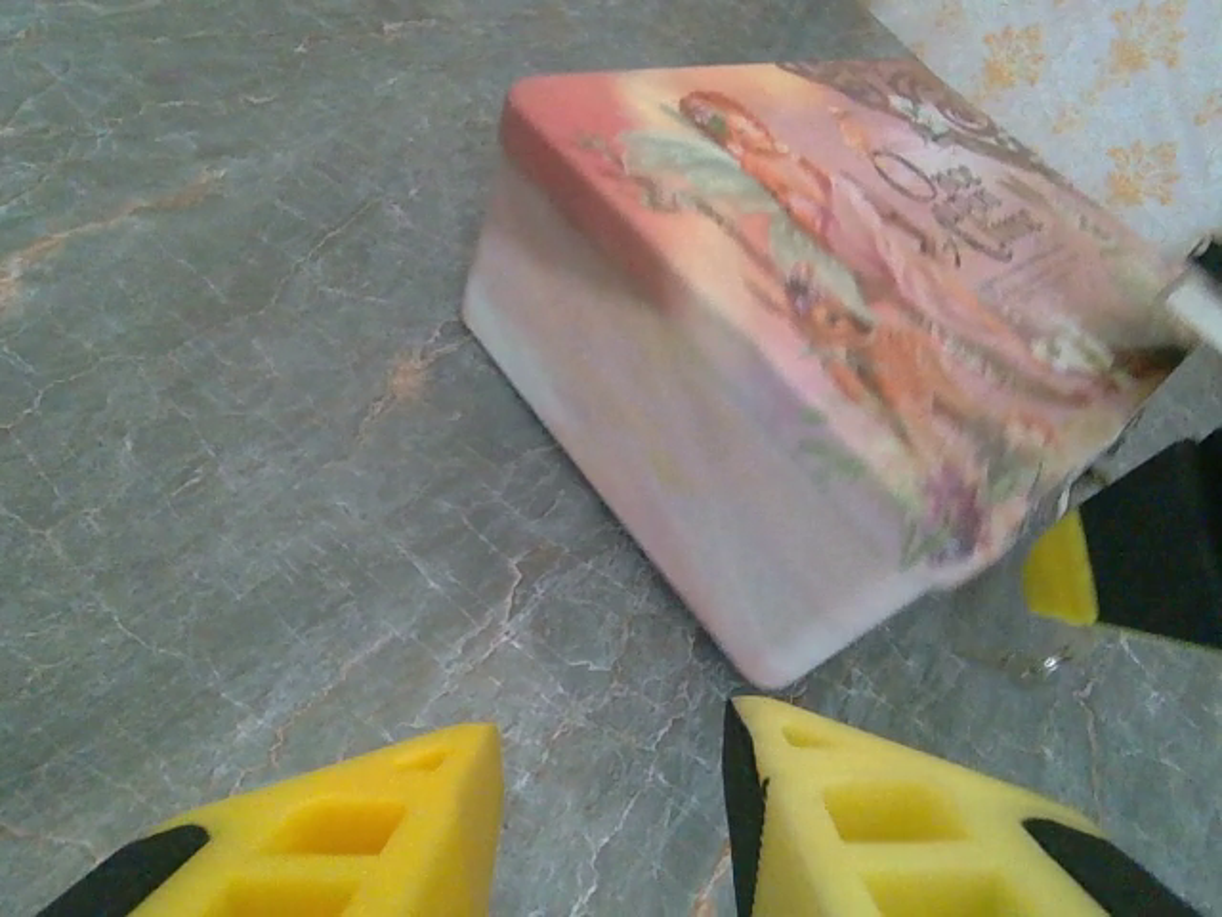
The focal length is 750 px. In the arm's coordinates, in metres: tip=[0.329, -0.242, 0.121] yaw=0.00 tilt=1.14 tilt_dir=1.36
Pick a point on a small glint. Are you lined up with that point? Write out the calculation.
Small glint: pixel (1041, 665)
Going straight down, the gripper lands at: (427, 865)
Error right in the image ≈ 0.225 m
Error up in the image ≈ 0.080 m
Image right, in the arm's axes = (cos(yaw), sin(yaw)) = (cos(0.00), sin(0.00)) = (1.000, 0.000)
Image up, in the arm's axes = (-sin(yaw), cos(yaw)) = (0.000, 1.000)
Move = error right × image right + error up × image up = 0.225 × (1.000, 0.000) + 0.080 × (0.000, 1.000) = (0.225, 0.080) m
Goal = tip + move = (0.329, -0.242) + (0.225, 0.080) = (0.554, -0.162) m
Distance to move = √(0.225² + 0.080²) = 0.239 m
Lined up (within 0.02 m)? 0.239 ≥ 0.02, so no
